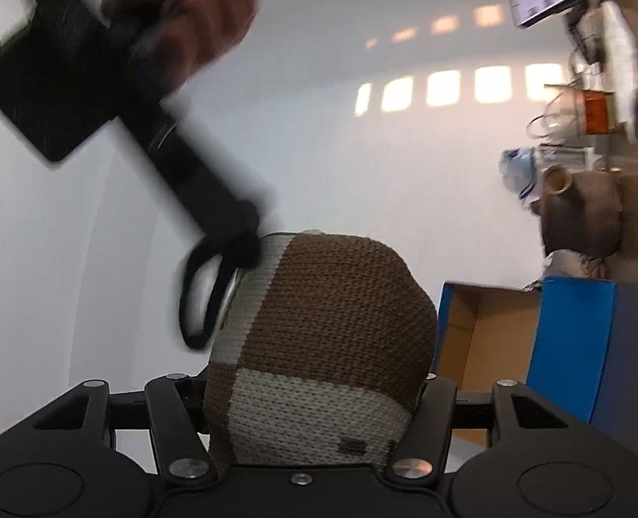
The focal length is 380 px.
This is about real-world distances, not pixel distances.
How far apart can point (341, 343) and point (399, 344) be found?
0.54 inches

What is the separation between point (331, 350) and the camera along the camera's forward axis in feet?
0.254

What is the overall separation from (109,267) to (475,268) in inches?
54.48

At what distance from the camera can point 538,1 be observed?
0.311m

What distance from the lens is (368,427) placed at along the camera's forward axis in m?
0.074

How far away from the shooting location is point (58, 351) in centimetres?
126.9

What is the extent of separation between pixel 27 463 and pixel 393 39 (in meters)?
1.346

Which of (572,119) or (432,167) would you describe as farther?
(432,167)

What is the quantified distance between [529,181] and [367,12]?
92.7 cm

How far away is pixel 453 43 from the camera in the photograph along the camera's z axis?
959 millimetres

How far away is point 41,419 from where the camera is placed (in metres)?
0.068

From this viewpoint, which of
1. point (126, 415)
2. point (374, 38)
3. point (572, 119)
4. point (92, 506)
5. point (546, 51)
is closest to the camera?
point (92, 506)

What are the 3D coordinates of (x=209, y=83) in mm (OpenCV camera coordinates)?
(-564, -923, 1768)

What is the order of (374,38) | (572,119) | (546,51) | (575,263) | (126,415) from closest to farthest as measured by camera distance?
(126,415)
(572,119)
(575,263)
(546,51)
(374,38)

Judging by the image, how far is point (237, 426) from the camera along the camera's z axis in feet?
0.270

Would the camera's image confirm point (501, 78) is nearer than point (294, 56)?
Yes

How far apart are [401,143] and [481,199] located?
0.977 feet

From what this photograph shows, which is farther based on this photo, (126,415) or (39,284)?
(39,284)

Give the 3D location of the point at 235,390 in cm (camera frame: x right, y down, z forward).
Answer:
(-2.0, 3.1, 8.5)

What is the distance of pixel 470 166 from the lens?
34.30 inches

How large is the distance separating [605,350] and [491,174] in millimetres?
579

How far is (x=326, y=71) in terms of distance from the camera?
126.6cm

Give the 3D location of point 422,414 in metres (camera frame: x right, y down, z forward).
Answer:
(0.025, 0.037, 0.082)
